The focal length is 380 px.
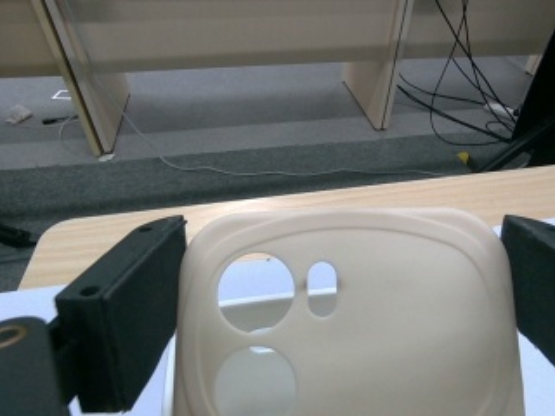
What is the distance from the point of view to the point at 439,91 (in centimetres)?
195.0

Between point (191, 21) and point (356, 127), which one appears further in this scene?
point (356, 127)

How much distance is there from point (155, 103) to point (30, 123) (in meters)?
0.548

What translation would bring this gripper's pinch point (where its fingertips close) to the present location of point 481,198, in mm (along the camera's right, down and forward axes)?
(199, -18, 272)

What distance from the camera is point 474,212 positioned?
369mm

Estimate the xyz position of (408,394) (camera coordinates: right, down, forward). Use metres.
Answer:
(0.030, 0.043, 0.084)

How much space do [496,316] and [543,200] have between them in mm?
380

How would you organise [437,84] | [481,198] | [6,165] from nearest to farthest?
[481,198] → [6,165] → [437,84]

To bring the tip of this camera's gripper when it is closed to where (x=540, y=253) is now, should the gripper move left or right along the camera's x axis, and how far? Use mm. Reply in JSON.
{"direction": "right", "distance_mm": 38}

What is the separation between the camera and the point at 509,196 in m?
0.386

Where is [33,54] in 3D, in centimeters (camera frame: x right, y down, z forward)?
(-82.8, -52.5, 135.6)

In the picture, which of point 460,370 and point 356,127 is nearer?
point 460,370

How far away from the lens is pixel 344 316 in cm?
8.6

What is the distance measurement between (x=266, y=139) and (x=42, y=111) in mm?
1099

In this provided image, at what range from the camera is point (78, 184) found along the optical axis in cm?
146.7

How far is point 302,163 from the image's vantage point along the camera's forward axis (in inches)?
60.49

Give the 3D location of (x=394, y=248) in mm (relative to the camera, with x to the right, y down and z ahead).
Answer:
(27, 9, 85)

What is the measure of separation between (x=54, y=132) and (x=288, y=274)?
5.900 feet

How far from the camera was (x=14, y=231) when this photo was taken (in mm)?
1173

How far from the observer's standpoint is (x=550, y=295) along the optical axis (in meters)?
0.075

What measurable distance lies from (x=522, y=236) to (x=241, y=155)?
1535 millimetres

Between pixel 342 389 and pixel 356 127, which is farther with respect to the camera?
pixel 356 127

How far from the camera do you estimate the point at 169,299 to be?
3.43 inches

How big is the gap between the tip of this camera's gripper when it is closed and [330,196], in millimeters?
290

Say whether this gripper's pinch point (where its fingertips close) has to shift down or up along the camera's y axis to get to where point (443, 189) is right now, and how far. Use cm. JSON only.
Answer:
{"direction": "up", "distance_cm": 2.8}

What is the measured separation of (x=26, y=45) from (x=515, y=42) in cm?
185.0

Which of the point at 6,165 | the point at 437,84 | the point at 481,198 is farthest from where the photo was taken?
the point at 437,84
